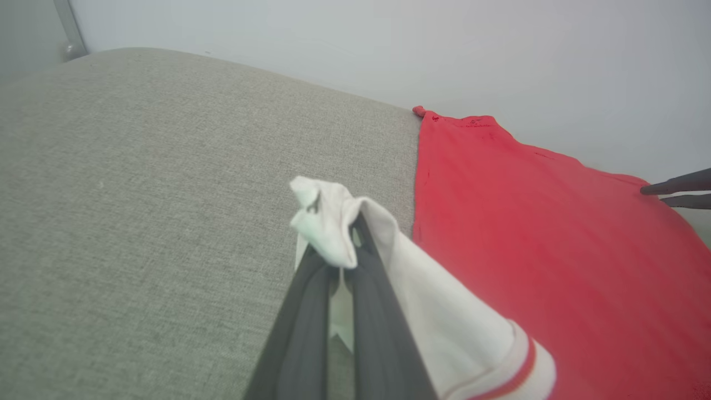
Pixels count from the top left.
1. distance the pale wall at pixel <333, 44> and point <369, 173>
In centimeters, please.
35.8 centimetres
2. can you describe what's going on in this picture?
a dark two-fingered gripper is at a bunched-up piece of white fabric over a grey, woven-looking surface. a big piece of red fabric is spread out on the right, with the tips of another dark gripper at its edge. there's a plain pale background behind it all.
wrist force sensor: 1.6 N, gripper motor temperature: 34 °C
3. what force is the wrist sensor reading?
the wrist force sensor reads 1.6 N.
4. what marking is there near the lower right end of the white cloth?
there's a red stripe running across it.
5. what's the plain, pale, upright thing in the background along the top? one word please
wall
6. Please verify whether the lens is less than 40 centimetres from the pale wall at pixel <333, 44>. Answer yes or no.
no
